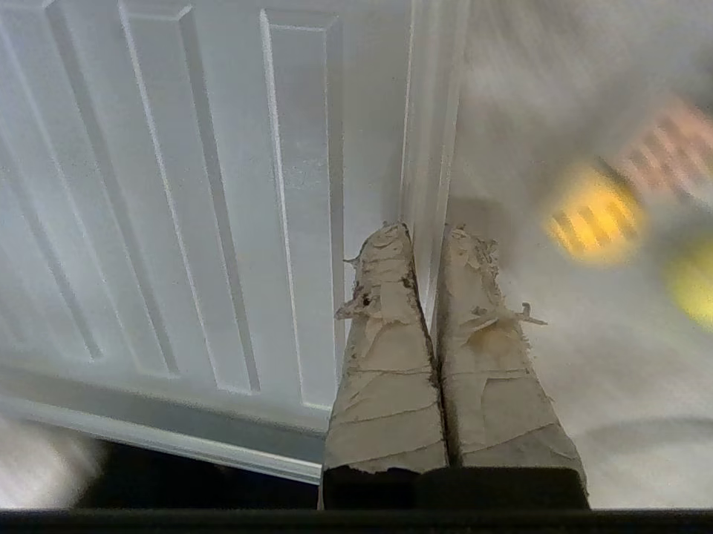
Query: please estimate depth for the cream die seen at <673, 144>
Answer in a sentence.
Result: In camera coordinates, the cream die seen at <673, 144> has a depth of 11.0 inches.
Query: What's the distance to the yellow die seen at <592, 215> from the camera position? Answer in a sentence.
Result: The range from the camera to the yellow die seen at <592, 215> is 10.9 inches.
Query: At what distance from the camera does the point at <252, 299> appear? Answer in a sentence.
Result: The point at <252, 299> appears at a camera distance of 14.9 inches.
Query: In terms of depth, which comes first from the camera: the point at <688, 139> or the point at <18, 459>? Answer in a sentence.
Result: Of the point at <688, 139> and the point at <18, 459>, nearest the camera position is the point at <688, 139>.
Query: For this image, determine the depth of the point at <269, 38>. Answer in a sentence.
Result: From the viewpoint of this photo, the point at <269, 38> is 10.2 inches away.
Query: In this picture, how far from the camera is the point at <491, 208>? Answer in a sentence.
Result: The distance from the camera to the point at <491, 208> is 13.0 inches.
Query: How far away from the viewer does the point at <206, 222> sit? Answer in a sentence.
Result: The point at <206, 222> has a depth from the camera of 13.4 inches.
